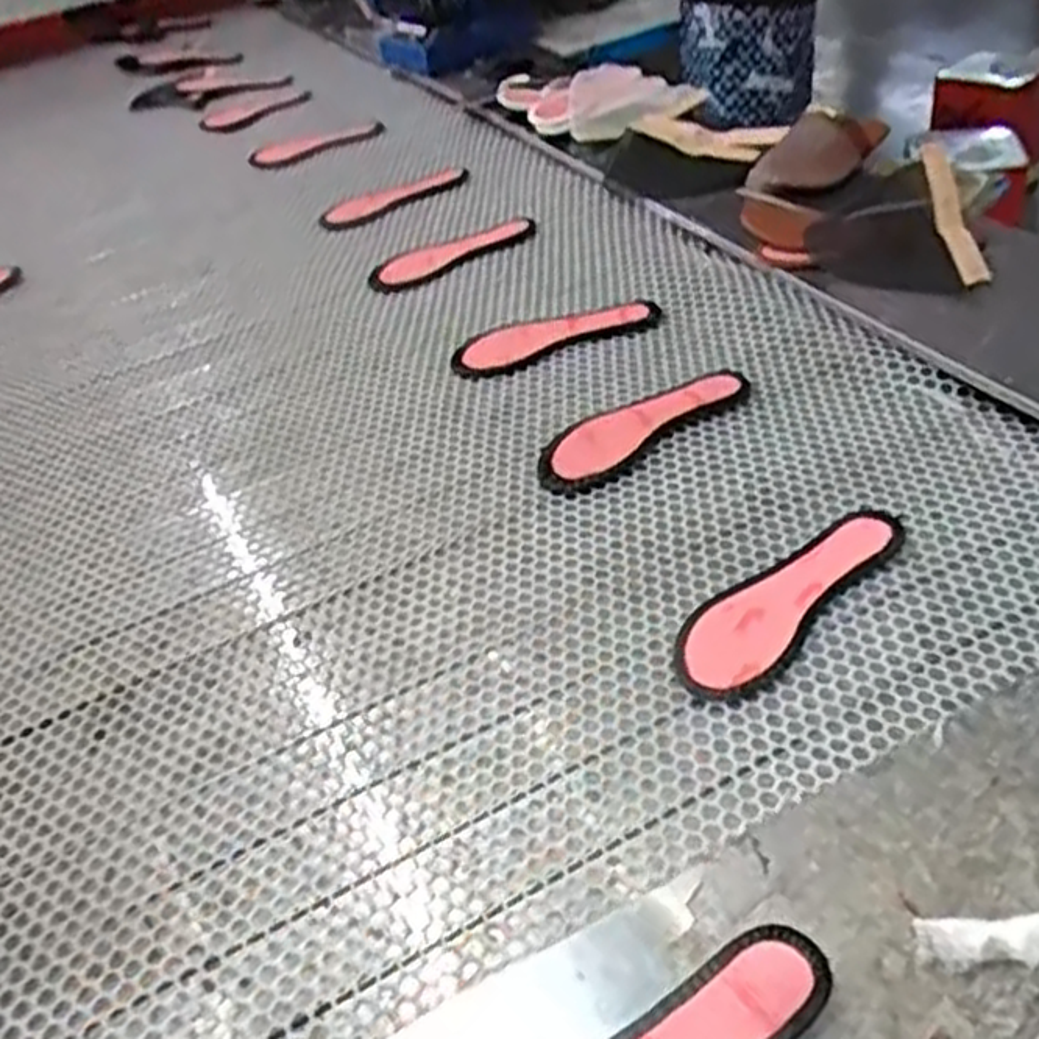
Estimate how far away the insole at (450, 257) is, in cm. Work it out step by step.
Opposite edges: (369, 282), (534, 231)
Actual size ≈ 21.1 cm
Size in pixels = √((534 - 369)² + (282 - 231)²) = 173 px
Focal length ≈ 1040 px
Distance = focal length × actual size / size in pixels = 1040 × 21.1 / 173 = 126.8 cm
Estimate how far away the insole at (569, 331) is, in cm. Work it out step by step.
Opposite edges: (452, 369), (654, 302)
Actual size ≈ 22.7 cm
Size in pixels = √((654 - 452)² + (369 - 302)²) = 213 px
Distance = focal length × actual size / size in pixels = 1040 × 22.7 / 213 = 110.8 cm
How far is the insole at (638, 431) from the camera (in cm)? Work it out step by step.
Opposite edges: (539, 479), (744, 377)
Actual size ≈ 21.4 cm
Size in pixels = √((744 - 539)² + (479 - 377)²) = 229 px
Distance = focal length × actual size / size in pixels = 1040 × 21.4 / 229 = 97.2 cm
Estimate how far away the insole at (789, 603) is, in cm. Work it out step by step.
Opposite edges: (678, 675), (904, 536)
Actual size ≈ 20.2 cm
Size in pixels = √((904 - 678)² + (675 - 536)²) = 265 px
Distance = focal length × actual size / size in pixels = 1040 × 20.2 / 265 = 79.3 cm
